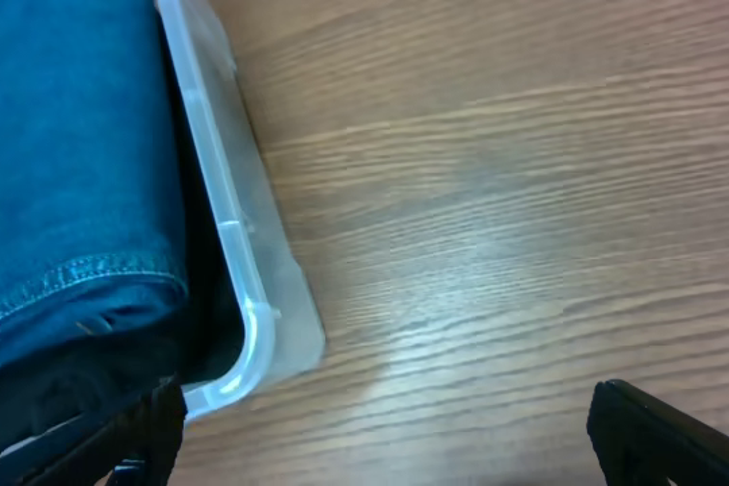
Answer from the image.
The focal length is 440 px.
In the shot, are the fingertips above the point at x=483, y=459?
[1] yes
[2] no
1
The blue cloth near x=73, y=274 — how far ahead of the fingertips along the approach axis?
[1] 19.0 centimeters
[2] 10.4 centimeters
2
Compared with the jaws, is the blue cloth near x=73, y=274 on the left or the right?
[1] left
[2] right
1
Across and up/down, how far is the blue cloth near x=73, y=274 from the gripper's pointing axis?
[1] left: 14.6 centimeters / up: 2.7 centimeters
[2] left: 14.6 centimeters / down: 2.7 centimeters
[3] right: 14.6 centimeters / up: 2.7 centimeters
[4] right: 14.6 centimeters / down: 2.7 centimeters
2
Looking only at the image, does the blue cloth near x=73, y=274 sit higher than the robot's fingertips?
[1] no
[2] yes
2
